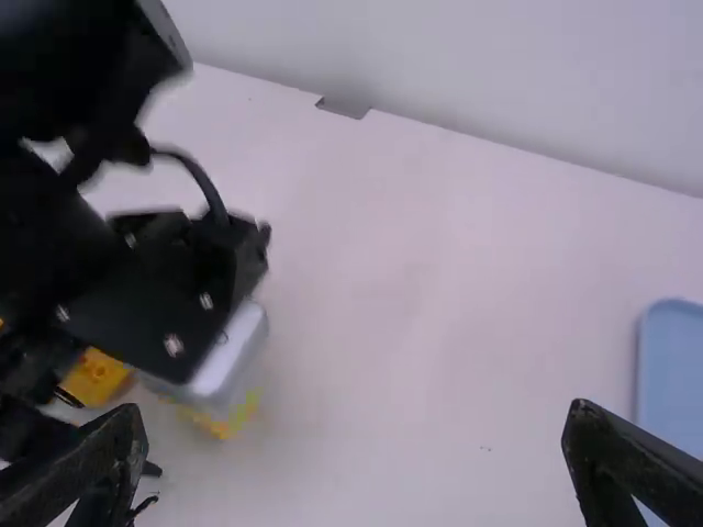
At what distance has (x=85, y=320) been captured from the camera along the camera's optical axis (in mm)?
152

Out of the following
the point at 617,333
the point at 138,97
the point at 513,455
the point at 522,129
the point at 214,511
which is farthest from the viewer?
the point at 522,129

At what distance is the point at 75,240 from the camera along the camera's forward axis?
0.16m

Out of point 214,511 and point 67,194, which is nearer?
point 67,194

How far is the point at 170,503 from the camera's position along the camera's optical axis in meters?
0.24

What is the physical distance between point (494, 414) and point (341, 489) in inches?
4.40

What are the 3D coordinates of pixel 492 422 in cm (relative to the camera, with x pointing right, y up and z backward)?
(9.2, -10.1, -28.2)

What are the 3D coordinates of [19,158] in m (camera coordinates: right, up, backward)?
(-0.112, 0.037, -0.143)

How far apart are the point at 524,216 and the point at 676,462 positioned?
1.235ft

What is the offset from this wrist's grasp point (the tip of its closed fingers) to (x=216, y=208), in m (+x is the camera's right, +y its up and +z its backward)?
(-0.056, 0.060, -0.081)

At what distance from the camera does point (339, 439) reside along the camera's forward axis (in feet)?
0.89

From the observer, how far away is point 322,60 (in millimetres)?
545

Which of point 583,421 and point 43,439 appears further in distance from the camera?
point 43,439

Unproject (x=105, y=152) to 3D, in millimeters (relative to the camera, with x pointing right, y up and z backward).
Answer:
(-88, 42, -153)

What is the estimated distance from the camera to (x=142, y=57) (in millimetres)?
139

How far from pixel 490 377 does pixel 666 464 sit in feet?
0.82

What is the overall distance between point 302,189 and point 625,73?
33.8 centimetres

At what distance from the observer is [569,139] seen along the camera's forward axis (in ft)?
1.60

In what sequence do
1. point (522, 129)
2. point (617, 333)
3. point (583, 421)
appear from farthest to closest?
1. point (522, 129)
2. point (617, 333)
3. point (583, 421)

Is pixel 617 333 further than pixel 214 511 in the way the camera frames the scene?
Yes

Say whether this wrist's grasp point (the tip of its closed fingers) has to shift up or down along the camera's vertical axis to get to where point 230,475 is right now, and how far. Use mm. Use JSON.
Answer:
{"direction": "down", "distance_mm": 89}

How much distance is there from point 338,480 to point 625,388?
21.0 centimetres

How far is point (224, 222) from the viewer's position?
17.0 cm

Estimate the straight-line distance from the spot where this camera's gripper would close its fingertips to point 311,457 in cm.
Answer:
19.0

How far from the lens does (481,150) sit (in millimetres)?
483

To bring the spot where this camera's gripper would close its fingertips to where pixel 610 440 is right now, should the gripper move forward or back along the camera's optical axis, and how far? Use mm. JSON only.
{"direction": "back", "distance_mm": 17}

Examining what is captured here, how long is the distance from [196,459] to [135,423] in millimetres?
194
